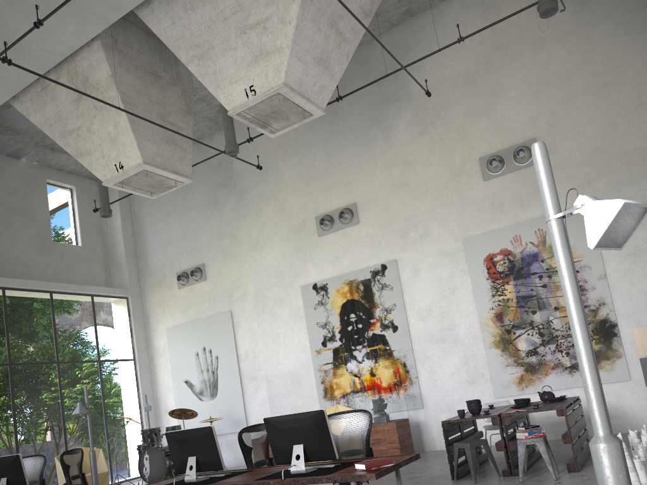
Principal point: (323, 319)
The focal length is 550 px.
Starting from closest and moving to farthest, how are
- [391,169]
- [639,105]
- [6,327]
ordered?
[639,105] < [391,169] < [6,327]

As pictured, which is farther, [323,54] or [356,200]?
[356,200]

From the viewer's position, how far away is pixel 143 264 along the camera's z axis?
15.8 metres

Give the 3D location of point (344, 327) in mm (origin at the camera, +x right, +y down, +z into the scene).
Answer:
(436, 165, 11788)

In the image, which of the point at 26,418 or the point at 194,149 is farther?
the point at 26,418

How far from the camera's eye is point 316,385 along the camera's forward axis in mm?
12094

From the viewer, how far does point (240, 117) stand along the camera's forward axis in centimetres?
879

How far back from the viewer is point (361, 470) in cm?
471

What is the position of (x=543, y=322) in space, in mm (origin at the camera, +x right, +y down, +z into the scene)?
(3855, 48, 9716)

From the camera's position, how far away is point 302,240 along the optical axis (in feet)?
40.8

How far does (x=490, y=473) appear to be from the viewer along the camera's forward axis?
24.6 ft

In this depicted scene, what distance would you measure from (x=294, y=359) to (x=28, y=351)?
73.5 feet

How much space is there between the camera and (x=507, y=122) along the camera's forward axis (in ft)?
33.4

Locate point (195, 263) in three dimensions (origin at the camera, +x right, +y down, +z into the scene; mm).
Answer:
(-3395, -1504, 14727)

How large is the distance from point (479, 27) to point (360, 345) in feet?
21.4

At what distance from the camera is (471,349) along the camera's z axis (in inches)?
409

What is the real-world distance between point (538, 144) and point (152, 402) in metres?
14.7

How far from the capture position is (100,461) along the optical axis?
12.1 metres

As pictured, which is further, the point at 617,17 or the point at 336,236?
the point at 336,236

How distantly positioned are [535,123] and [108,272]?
11.8m

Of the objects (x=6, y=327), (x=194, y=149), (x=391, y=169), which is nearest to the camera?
(x=391, y=169)

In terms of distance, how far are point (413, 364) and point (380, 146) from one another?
4.55 metres

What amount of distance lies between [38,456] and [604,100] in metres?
11.4
